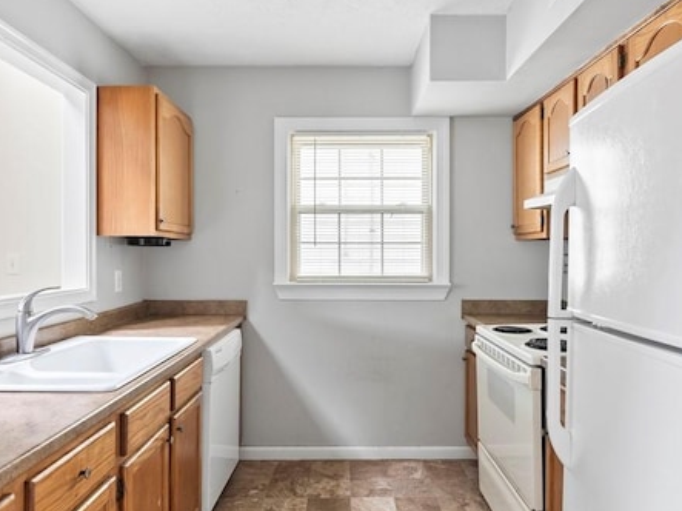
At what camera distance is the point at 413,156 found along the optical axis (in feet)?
10.4

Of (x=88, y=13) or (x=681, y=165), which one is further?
(x=88, y=13)

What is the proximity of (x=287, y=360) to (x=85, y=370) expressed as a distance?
1282 mm

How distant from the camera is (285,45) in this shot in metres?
2.80

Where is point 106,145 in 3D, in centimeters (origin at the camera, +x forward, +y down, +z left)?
(253, -55, 117)

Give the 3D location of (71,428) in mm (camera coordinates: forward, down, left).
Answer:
(1188, 408, 633)

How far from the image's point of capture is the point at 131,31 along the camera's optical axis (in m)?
2.65

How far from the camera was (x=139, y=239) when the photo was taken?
284cm

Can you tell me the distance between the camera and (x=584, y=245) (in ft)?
3.27

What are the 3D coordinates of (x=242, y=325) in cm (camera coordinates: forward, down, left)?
(313, 44, 62)

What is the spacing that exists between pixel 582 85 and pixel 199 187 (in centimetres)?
221

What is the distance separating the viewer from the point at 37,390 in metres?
1.46

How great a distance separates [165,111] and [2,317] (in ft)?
4.25

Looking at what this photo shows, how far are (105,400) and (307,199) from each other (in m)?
2.00

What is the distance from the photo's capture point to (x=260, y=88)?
10.3 ft

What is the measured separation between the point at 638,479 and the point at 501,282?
7.87 feet

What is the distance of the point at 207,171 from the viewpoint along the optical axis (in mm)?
3131

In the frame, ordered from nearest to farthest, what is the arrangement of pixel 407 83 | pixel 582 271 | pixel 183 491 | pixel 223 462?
pixel 582 271
pixel 183 491
pixel 223 462
pixel 407 83

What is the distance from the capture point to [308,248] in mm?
3185

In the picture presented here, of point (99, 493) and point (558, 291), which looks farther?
point (99, 493)

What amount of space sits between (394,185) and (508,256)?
854mm

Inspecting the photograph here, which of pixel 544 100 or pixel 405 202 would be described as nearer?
pixel 544 100

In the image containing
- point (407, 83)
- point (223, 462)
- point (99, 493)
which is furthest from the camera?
point (407, 83)
